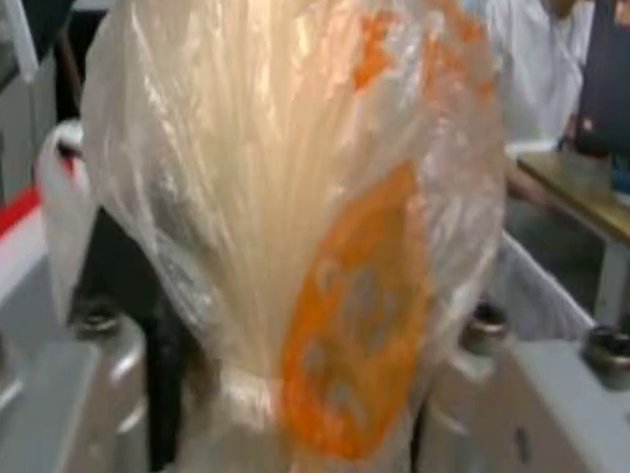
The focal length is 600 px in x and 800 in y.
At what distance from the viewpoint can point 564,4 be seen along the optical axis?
1609 millimetres

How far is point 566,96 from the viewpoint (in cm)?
172.5

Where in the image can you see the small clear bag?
(293, 183)

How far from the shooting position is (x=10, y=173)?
175.4cm

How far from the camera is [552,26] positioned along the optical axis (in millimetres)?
1649

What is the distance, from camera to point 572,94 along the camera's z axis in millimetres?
1732
